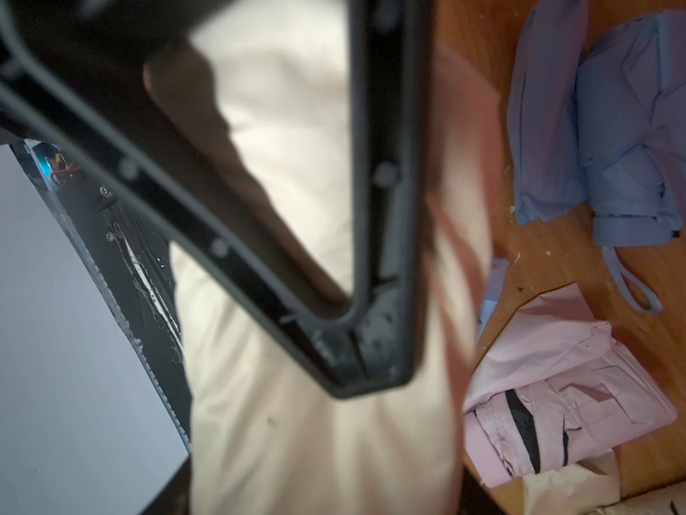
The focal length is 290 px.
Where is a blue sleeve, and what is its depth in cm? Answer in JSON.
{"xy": [544, 112], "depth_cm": 22.8}
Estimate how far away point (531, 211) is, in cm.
26.3
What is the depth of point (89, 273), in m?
0.357
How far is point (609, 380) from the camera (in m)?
0.231
